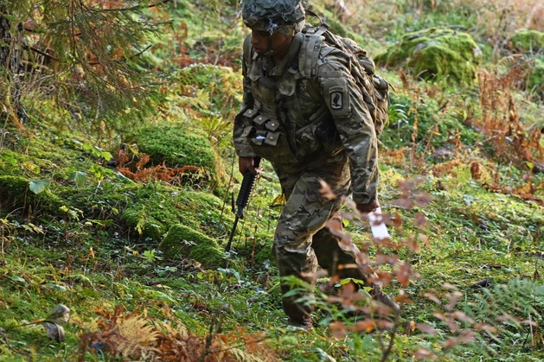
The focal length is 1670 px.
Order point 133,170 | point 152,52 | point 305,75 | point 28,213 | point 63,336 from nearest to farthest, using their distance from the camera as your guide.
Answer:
point 63,336, point 305,75, point 28,213, point 133,170, point 152,52

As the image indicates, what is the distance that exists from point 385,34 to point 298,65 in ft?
61.1

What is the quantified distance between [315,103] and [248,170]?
3.91 feet

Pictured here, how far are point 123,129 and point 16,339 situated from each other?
479 centimetres

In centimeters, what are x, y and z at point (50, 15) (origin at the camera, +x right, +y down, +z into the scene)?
(-161, -121, 1210)

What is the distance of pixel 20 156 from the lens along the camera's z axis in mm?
14495

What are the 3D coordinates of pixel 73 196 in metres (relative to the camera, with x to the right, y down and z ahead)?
(-1.63, 0.13, 13.69)

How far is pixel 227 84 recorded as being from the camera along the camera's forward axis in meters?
19.7

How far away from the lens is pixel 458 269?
46.6ft

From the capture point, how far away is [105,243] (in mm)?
12711

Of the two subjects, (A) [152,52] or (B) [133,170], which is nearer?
(B) [133,170]

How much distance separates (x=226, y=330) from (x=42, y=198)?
3398 millimetres

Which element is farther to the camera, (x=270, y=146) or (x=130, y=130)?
(x=130, y=130)

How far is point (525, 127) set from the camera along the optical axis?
77.4 feet

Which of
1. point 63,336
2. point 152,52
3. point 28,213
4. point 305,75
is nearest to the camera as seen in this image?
point 63,336

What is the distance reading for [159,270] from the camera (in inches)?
480

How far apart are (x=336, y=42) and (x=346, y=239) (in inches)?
179

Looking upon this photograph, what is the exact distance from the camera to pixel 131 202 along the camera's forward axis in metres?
13.9

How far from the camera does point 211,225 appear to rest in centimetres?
1429

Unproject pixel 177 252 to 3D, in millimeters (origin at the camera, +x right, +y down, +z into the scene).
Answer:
(-729, 555, 12899)

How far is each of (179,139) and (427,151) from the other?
564cm

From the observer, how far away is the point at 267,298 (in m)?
12.0

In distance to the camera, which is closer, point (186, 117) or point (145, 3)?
point (145, 3)
